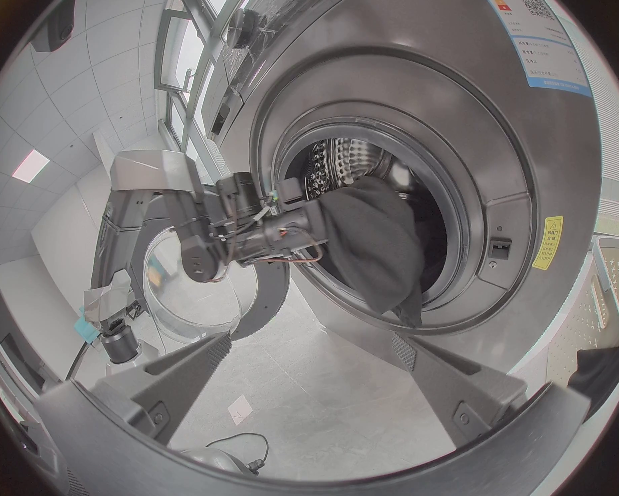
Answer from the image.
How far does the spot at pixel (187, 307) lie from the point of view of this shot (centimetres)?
Roughly 39.4 cm from the viewpoint.

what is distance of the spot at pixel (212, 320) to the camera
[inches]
I'd estimate 16.9 in.

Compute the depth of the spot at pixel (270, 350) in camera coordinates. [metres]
Roughly 0.662 m from the viewpoint.

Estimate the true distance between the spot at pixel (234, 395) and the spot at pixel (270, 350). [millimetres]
Just about 240 mm.

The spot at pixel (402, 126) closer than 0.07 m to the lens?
no

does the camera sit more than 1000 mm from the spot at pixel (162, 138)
yes

